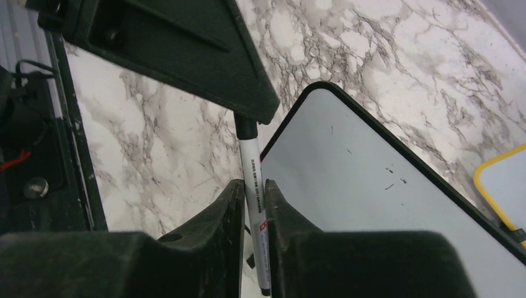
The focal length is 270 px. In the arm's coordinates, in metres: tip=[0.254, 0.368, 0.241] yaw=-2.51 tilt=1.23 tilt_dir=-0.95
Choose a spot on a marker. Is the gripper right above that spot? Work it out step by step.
Marker: at (250, 162)
Where the gripper would land: (255, 184)
Offset right in the picture ≈ -0.002 m
Offset up in the picture ≈ 0.007 m
Picture right, in the arm's axes = (cos(yaw), sin(yaw)) = (cos(-2.51), sin(-2.51)) = (-0.807, -0.590)
Picture up, in the arm's axes = (-sin(yaw), cos(yaw)) = (0.590, -0.807)
Move = offset right × picture right + offset up × picture up = -0.002 × (-0.807, -0.590) + 0.007 × (0.590, -0.807) = (0.006, -0.004) m
New position = tip + move = (0.254, 0.368) + (0.006, -0.004) = (0.260, 0.364) m
Length of the move = √(0.006² + (-0.004)²) = 0.007 m
Lined up (within 0.02 m)? 0.007 < 0.02, so yes
